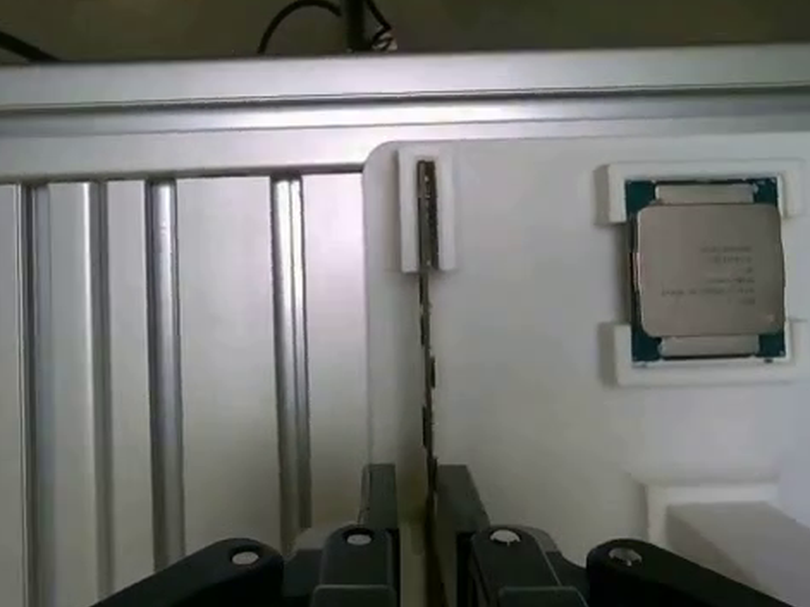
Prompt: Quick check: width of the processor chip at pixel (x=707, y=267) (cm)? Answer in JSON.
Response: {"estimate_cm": 4.3}

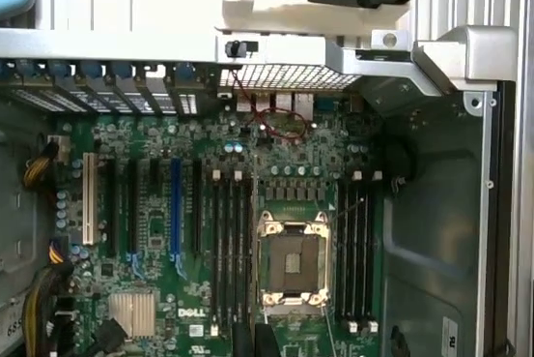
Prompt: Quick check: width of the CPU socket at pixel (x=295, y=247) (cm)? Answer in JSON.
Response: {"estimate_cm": 7.0}

